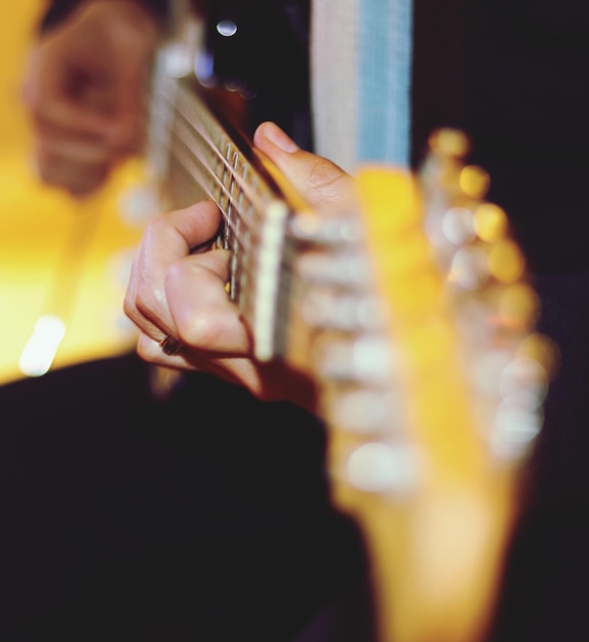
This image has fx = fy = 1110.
Question: What's the as-the-crow-flies distance from the guitar headstock at (427,385) to the spot at (417,321)?
Answer: ~0.7 inches

Question: What depth does the camera see the guitar headstock at?
Answer: Approximately 11.0 inches.

Question: Depth-wise, which is further back, the spot at (355,307) or the spot at (588,280)?
Answer: It's the spot at (588,280).

Question: What's the camera's distance to the spot at (417,321)?
Answer: The spot at (417,321) sits about 11.2 inches away.

Question: The spot at (578,434): more than 6 inches from the lens or not?
Answer: Yep

Question: Please determine how far apart the spot at (588,280) and the spot at (578,434) are.
Answer: The distance is about 2.0 inches.

